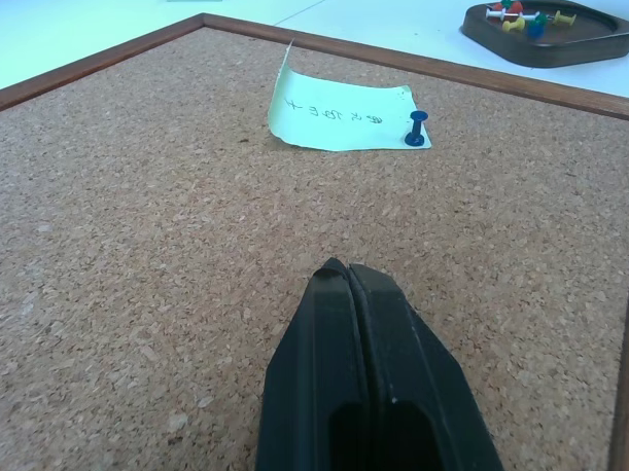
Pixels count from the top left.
[request] 0.14 m: is the blue pushpin at (418, 128) farther than that from the camera?
(a) Yes
(b) No
[reply] (a) Yes
[request] Report the point-to-point distance between the note at (340, 115) and the blue pushpin at (418, 128).
(a) 0.066 m
(b) 0.040 m
(c) 0.025 m
(d) 0.108 m
[reply] (b) 0.040 m
[request] Give me the difference in range between the note at (340, 115) and the spot at (360, 313), the first being farther.
(a) 0.243 m
(b) 0.121 m
[reply] (b) 0.121 m
[request] Are the camera and the spot at (269, 165) separated by more than 0.2 m?
(a) Yes
(b) No
[reply] (b) No
[request] Estimate the real-world distance between the spot at (269, 165) and the spot at (360, 313).
(a) 0.108 m
(b) 0.037 m
(c) 0.183 m
(d) 0.063 m
[reply] (a) 0.108 m
[request] Can you tell if the spot at (507, 458) is closer to the camera than the spot at (547, 244)?
(a) No
(b) Yes
[reply] (b) Yes
[request] Tell me the distance from the viewpoint to the spot at (234, 419).
(a) 0.060 m
(b) 0.095 m
[reply] (b) 0.095 m
[request] For the log: distance between the spot at (234, 419) and the spot at (547, 244)?
(a) 0.113 m
(b) 0.208 m
[reply] (a) 0.113 m
